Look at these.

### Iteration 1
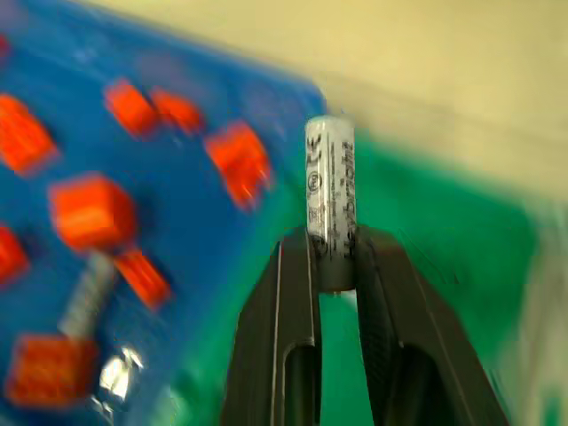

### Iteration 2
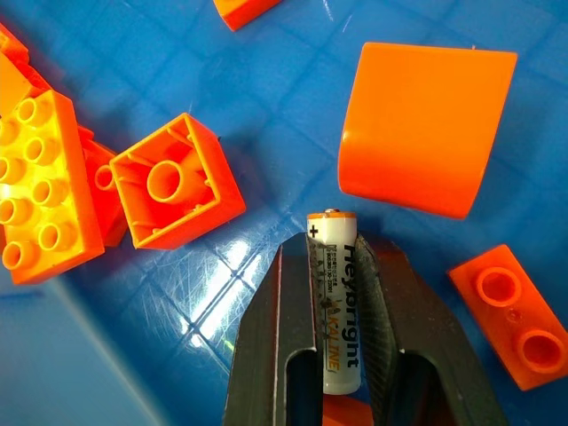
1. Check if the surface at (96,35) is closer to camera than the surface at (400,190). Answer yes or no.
No
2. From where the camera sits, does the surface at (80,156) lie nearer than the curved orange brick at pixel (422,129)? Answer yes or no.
No
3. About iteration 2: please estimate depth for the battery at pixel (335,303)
Approximately 3.5 in
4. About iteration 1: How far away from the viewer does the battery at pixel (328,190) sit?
Approximately 3.7 in
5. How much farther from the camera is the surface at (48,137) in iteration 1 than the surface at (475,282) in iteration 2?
6.4 in
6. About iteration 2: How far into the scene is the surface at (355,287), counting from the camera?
Approximately 3.5 in
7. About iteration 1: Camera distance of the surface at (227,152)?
Approximately 8.9 in
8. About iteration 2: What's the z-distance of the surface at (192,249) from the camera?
Approximately 4.7 in
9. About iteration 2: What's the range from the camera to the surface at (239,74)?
Approximately 5.1 in
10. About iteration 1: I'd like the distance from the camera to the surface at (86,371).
Approximately 7.2 in
